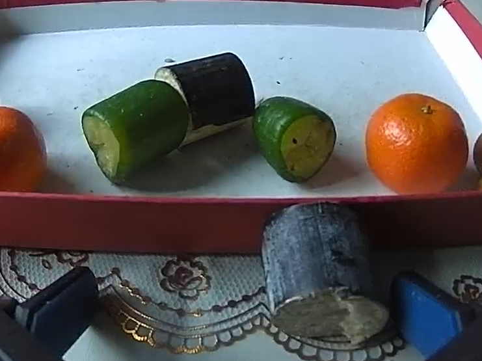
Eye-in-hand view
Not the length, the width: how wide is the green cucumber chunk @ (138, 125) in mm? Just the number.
42
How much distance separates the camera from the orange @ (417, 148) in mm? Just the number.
172
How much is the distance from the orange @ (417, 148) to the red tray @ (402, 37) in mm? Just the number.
151
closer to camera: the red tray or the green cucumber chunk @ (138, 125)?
green cucumber chunk
